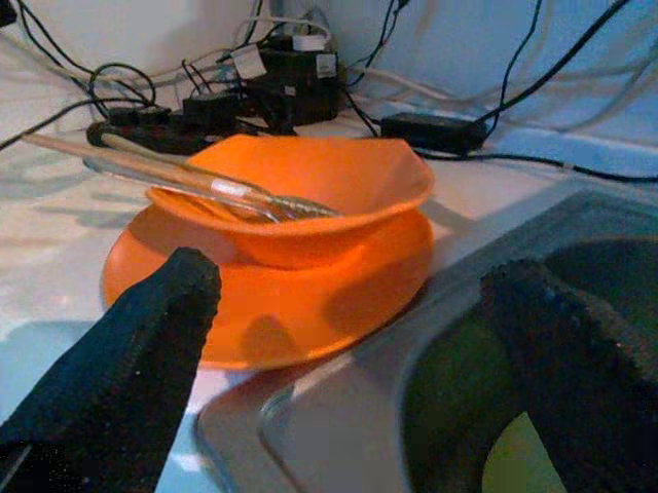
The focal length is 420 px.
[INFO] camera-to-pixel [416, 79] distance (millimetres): 592
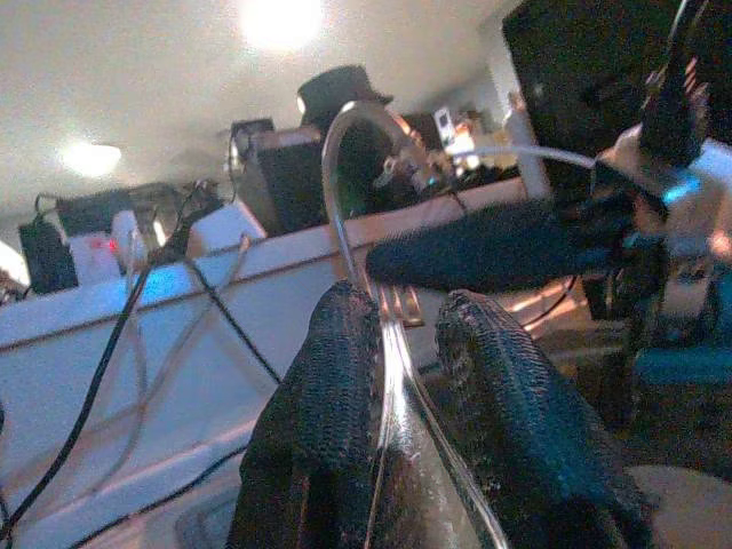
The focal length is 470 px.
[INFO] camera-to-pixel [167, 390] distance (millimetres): 497
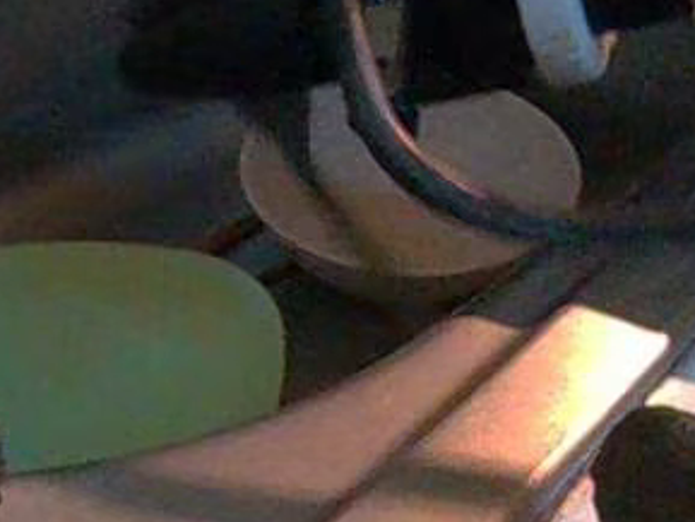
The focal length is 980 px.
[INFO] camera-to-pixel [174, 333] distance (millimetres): 406
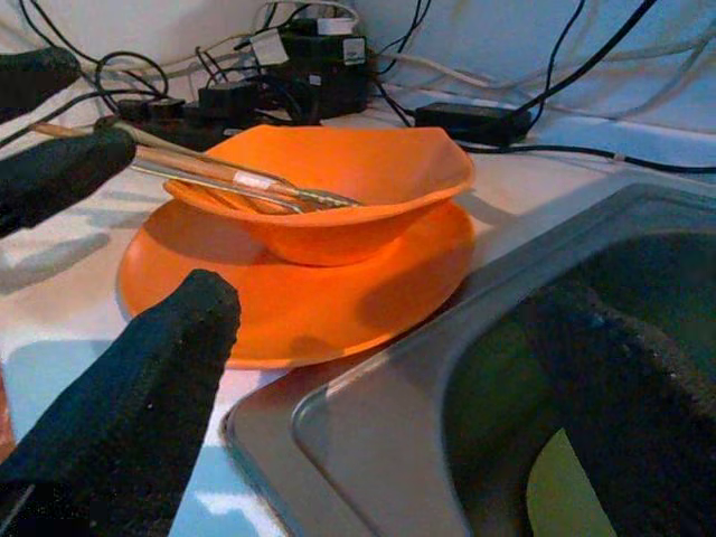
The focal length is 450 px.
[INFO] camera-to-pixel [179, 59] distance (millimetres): 698
